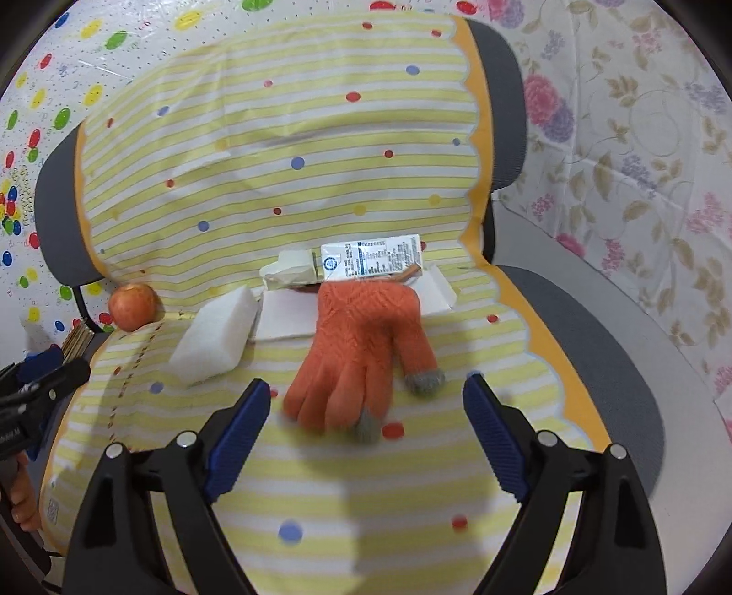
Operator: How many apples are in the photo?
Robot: There is one apple.
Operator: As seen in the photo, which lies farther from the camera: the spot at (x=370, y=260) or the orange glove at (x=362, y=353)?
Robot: Comparing the orange glove at (x=362, y=353) and the spot at (x=370, y=260), the more distant object is the spot at (x=370, y=260).
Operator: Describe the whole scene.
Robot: An orange knitted glove with grey fingertips lies on a yellow and white striped cloth with coloured dots, near a white block, an apple and a white package with blue printing. A floral covering is on the right, and a white one with colourful dots is at the upper left. Dark gripper fingers with blue pads reach in from the bottom.
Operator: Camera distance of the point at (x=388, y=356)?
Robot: Seen from the camera, the point at (x=388, y=356) lies at a depth of 21.7cm.
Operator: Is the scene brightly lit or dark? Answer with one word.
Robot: Bright
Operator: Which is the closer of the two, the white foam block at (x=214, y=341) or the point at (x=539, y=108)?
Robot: Between the white foam block at (x=214, y=341) and the point at (x=539, y=108), the lens is nearest to the white foam block at (x=214, y=341).
